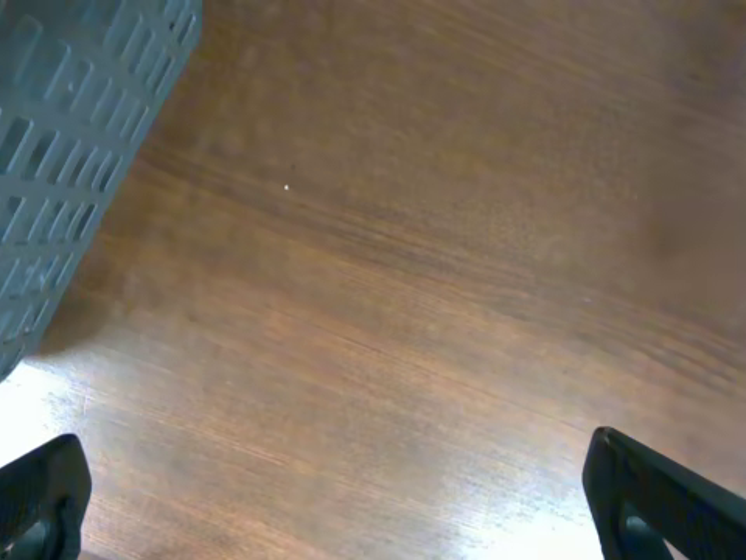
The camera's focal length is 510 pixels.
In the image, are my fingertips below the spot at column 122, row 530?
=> No.
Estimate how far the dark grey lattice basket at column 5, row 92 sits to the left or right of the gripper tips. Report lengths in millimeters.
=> 133 millimeters to the left.
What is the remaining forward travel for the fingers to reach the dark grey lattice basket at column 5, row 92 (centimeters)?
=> Approximately 14.1 centimeters.
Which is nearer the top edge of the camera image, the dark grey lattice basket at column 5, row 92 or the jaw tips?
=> The dark grey lattice basket at column 5, row 92.
